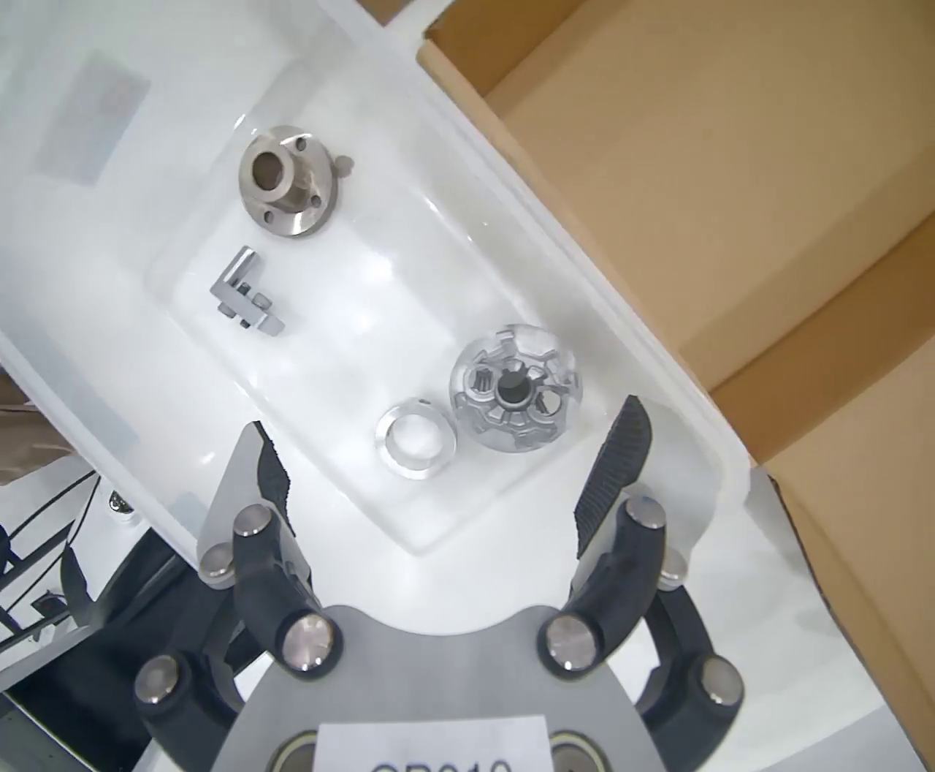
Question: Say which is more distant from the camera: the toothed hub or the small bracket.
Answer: the small bracket

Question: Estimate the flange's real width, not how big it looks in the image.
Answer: 5.5 cm

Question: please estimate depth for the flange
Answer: 18.2 cm

